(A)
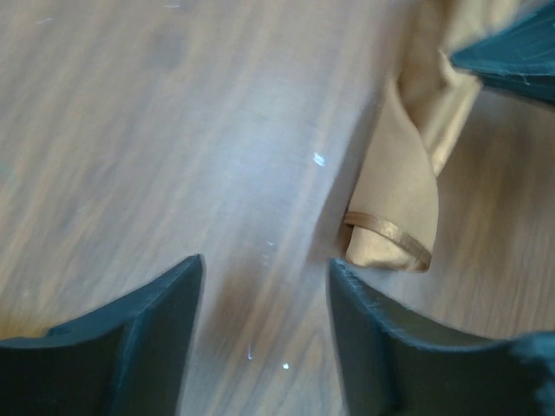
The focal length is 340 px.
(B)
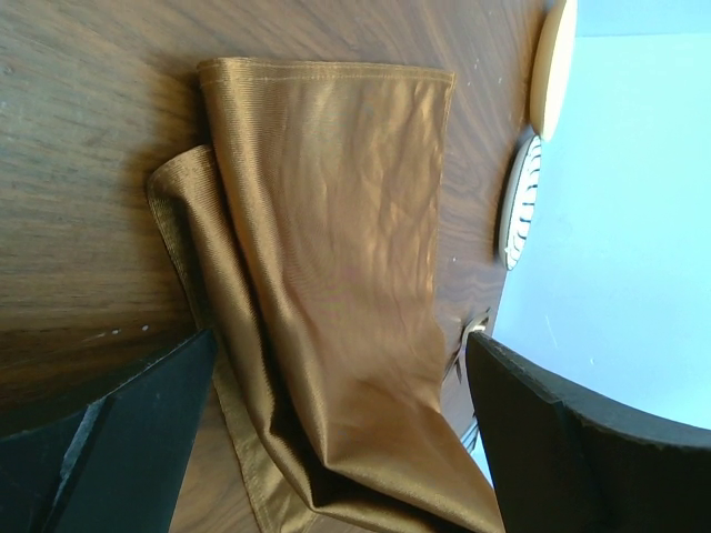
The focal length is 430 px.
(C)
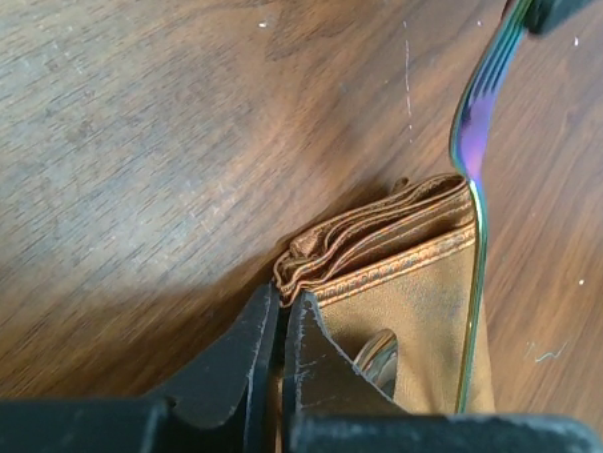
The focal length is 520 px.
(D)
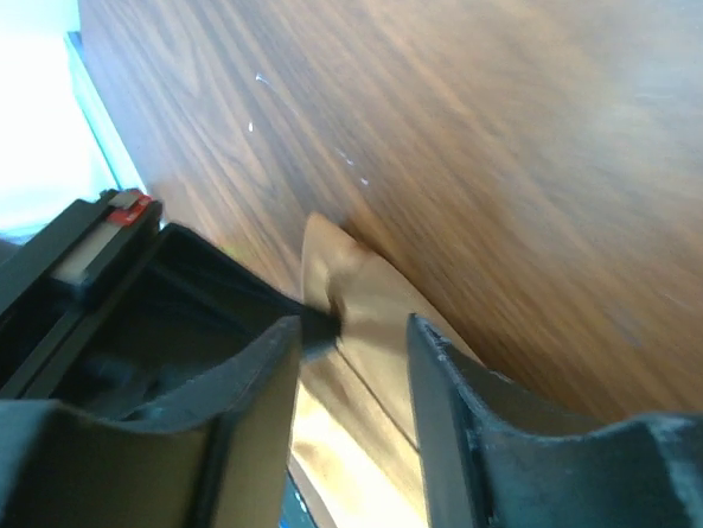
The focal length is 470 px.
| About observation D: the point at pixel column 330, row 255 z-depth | 0.177 m |
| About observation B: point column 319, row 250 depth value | 0.213 m |
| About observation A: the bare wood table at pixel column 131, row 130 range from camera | 0.247 m |
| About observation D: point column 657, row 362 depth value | 0.102 m |
